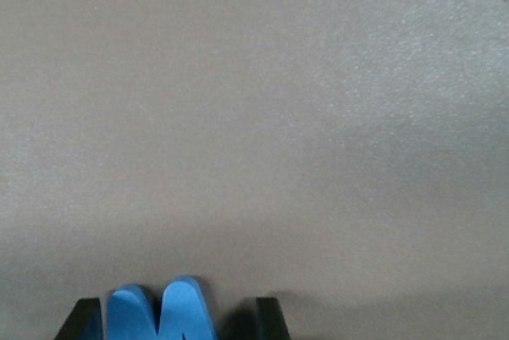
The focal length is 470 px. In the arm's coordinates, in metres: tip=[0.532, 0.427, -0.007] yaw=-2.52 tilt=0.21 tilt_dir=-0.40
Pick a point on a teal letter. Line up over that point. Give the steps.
Teal letter: at (134, 333)
Spot straight below the gripper: (177, 317)
Gap right in the image ~ -0.012 m
Gap up in the image ~ -0.001 m
Image right, in the arm's axes = (cos(yaw), sin(yaw)) = (cos(-2.52), sin(-2.52)) = (-0.813, -0.582)
Image up, in the arm's axes = (-sin(yaw), cos(yaw)) = (0.582, -0.813)
Move = gap right * image right + gap up * image up = -0.012 * (-0.813, -0.582) + (-0.001) * (0.582, -0.813) = (0.009, 0.008) m
New position = tip + move = (0.532, 0.427) + (0.009, 0.008) = (0.541, 0.435) m
Distance to move = sqrt(0.009**2 + 0.008**2) = 0.012 m
Lined up before the move (within 0.02 m)? 0.012 < 0.02, so yes
